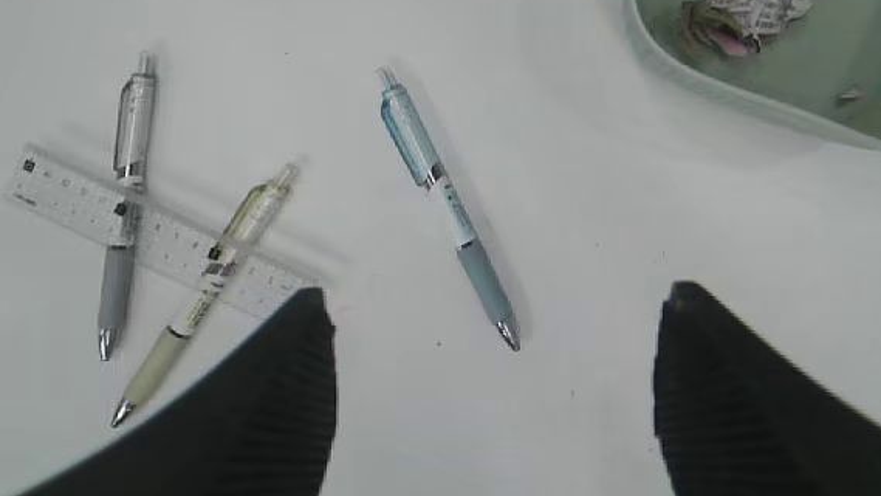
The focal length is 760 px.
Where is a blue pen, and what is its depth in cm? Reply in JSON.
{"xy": [449, 208], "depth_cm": 36.3}
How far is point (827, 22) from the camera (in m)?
0.36
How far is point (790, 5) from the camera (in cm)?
35.4
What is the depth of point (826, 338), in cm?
36.1
